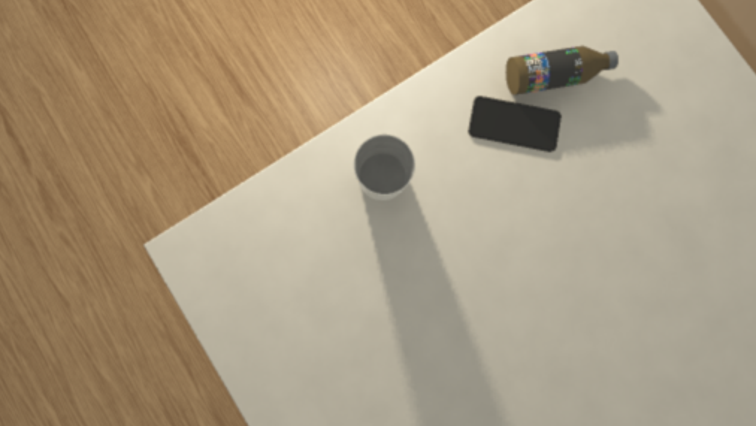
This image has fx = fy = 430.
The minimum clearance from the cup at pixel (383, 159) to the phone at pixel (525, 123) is 12 cm.
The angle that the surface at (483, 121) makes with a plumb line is 90 degrees.
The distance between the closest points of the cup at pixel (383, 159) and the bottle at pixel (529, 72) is 21 cm.
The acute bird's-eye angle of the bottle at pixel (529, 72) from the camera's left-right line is 10 degrees.
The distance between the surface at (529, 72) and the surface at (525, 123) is 9 cm.
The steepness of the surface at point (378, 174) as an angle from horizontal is 0 degrees.
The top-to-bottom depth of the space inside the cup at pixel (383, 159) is 13 cm.
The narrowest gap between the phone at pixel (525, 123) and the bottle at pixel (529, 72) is 1 cm.
